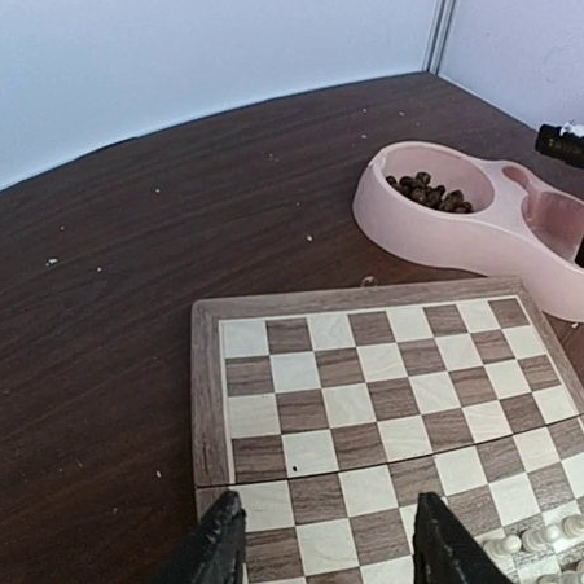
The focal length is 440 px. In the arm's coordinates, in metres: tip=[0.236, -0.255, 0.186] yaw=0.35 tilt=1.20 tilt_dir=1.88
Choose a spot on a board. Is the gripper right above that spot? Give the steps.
Board: pixel (345, 403)
Going straight down, the gripper lands at: (298, 576)
Offset right in the image ≈ 0.026 m
Offset up in the image ≈ 0.112 m
Image right, in the arm's axes = (cos(yaw), sin(yaw)) = (cos(0.35), sin(0.35)) = (0.939, 0.343)
Image up, in the arm's axes = (-sin(yaw), cos(yaw)) = (-0.343, 0.939)
Move = offset right × image right + offset up × image up = 0.026 × (0.939, 0.343) + 0.112 × (-0.343, 0.939) = (-0.014, 0.114) m
Goal = tip + move = (0.236, -0.255) + (-0.014, 0.114) = (0.222, -0.141) m
Length of the move = √((-0.014)² + 0.114²) = 0.115 m
Lined up (within 0.02 m)? 0.115 ≥ 0.02, so no
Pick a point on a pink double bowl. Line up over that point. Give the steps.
Pink double bowl: pixel (523, 229)
Going straight down, the gripper lands at: (298, 576)
Offset right in the image ≈ 0.196 m
Offset up in the image ≈ 0.280 m
Image right, in the arm's axes = (cos(yaw), sin(yaw)) = (cos(0.35), sin(0.35)) = (0.939, 0.343)
Image up, in the arm's axes = (-sin(yaw), cos(yaw)) = (-0.343, 0.939)
Move = offset right × image right + offset up × image up = 0.196 × (0.939, 0.343) + 0.280 × (-0.343, 0.939) = (0.088, 0.330) m
Goal = tip + move = (0.236, -0.255) + (0.088, 0.330) = (0.324, 0.075) m
Length of the move = √(0.088² + 0.330²) = 0.342 m
Lined up before the move (within 0.02 m)? 0.342 ≥ 0.02, so no
